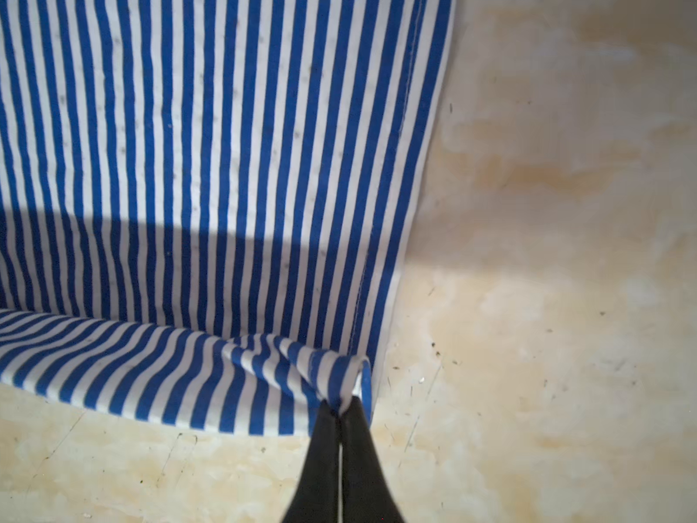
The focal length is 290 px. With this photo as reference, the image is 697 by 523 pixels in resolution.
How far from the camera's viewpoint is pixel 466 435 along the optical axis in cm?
16.6

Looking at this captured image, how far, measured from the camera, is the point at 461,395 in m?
0.160

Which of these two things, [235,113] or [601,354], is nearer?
[235,113]

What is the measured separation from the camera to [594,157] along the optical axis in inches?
4.96

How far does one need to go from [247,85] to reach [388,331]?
0.412ft

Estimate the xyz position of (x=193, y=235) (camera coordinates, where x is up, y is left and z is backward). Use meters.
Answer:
(0.012, 0.077, -0.141)

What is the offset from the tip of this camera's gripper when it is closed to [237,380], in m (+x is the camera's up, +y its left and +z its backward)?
(0.004, 0.042, -0.024)

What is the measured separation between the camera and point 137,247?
144 millimetres

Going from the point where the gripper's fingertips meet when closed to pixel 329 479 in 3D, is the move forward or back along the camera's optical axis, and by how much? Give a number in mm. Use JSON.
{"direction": "back", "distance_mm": 28}

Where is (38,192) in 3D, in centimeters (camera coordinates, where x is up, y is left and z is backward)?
(3.2, 15.7, -14.0)

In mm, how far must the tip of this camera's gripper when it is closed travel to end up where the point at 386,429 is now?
87

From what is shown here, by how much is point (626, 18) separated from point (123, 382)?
0.238m

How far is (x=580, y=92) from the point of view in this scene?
0.120 meters

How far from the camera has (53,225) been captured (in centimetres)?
14.4

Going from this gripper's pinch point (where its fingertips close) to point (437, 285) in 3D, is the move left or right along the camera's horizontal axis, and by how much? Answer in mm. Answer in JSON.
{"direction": "right", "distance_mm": 47}

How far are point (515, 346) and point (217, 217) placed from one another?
15.8 cm

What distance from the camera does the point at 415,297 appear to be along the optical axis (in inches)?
5.76

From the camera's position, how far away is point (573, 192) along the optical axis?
0.130m

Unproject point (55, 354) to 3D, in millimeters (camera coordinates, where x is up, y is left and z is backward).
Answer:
(-40, 134, -127)

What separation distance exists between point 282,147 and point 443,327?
11.2 centimetres

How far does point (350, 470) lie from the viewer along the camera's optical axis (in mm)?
70

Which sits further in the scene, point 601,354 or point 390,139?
point 601,354

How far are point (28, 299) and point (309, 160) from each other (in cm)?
17.5

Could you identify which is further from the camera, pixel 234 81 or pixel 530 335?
pixel 530 335
